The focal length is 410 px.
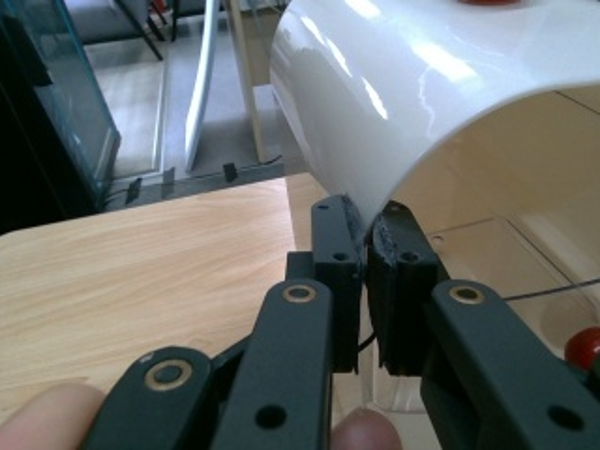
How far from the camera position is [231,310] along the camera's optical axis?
1.029 ft

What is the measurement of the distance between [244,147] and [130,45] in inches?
80.74

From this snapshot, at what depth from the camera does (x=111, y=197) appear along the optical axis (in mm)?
1588

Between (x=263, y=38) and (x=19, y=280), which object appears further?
(x=263, y=38)

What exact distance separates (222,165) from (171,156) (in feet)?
0.86

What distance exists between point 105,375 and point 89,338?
4.0 cm

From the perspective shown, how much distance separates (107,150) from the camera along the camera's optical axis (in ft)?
5.53

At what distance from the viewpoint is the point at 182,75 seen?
2580mm

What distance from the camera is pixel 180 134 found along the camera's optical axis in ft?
6.42

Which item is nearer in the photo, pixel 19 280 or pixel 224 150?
pixel 19 280

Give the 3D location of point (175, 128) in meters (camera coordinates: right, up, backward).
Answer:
(-0.606, 0.472, -2.011)

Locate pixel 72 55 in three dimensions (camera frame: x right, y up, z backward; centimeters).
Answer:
(-78.9, 59.0, -143.7)

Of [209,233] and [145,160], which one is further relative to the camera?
[145,160]

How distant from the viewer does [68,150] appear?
3.974ft

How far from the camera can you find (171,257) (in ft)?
1.20

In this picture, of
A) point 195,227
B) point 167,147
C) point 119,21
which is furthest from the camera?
point 119,21

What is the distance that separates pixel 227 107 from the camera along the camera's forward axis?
210.2 centimetres

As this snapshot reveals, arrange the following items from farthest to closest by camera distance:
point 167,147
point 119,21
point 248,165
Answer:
point 119,21 > point 167,147 > point 248,165

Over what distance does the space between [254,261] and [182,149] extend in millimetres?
1608

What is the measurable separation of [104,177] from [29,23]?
574 mm

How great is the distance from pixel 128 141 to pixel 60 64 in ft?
2.04

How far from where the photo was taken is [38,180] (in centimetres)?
113.4

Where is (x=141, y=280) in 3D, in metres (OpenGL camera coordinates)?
(-0.133, -0.046, -0.348)
